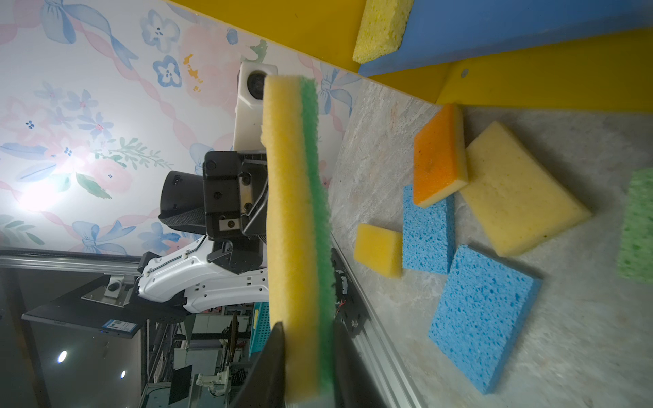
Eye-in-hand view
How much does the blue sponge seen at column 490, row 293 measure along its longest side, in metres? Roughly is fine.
0.12m
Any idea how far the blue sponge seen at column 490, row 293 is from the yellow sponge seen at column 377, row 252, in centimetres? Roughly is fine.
17cm
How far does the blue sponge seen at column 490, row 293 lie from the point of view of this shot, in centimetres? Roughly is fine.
23cm
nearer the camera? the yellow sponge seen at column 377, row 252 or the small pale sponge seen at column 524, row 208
the small pale sponge
